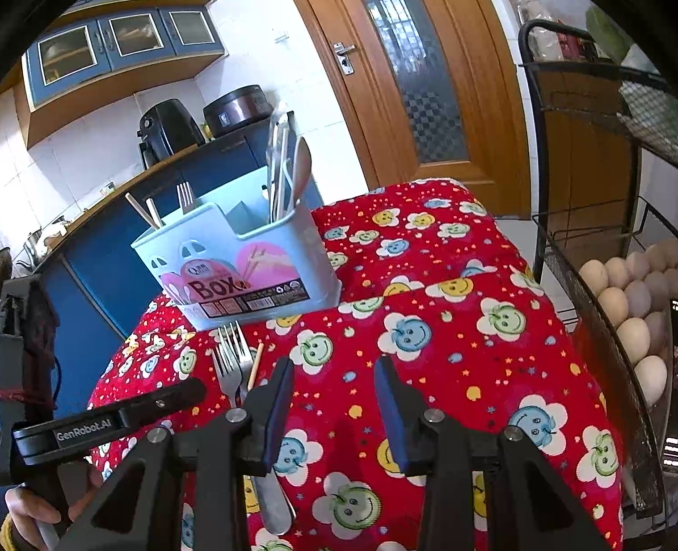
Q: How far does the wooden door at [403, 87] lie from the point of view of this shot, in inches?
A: 40.5in.
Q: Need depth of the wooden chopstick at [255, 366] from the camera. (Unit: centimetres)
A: 22.2cm.
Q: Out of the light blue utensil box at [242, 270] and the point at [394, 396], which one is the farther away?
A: The light blue utensil box at [242, 270].
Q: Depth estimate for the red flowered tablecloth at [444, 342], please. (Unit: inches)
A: 6.9in.
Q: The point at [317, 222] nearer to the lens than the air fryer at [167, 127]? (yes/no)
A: Yes.
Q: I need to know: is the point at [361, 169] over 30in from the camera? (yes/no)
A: Yes.
